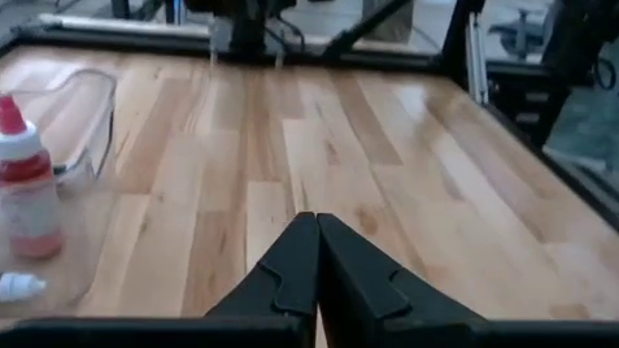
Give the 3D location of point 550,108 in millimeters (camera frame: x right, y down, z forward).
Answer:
(462, -126, 828)

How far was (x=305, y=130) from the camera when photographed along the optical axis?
1.723 ft

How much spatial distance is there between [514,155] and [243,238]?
37.8cm

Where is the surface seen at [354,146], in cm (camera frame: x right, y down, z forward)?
(5.4, -3.4, 50.9)

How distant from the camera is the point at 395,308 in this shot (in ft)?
0.202

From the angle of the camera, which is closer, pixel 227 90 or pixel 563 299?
pixel 563 299

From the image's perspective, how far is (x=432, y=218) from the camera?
409 millimetres

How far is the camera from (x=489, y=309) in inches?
12.86

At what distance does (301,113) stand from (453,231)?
0.842ft

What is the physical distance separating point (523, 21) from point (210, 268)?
3.156m

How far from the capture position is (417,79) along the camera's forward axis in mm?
737

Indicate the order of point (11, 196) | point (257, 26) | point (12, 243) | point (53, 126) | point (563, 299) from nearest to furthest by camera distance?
point (11, 196)
point (12, 243)
point (563, 299)
point (53, 126)
point (257, 26)

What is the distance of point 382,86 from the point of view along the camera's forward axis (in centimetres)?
68.6

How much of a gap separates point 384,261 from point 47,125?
49.4 centimetres

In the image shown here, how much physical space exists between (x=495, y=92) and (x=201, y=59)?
1.746ft

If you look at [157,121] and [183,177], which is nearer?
[183,177]

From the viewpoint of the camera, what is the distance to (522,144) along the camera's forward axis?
0.575m

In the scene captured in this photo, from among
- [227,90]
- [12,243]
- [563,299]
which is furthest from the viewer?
[227,90]

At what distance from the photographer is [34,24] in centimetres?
68.1

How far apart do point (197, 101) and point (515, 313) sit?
0.430 metres

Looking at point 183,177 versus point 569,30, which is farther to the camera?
point 569,30

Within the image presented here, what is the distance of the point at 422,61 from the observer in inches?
30.03

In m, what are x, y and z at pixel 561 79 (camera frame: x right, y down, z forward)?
(0.465, -0.175, 0.799)
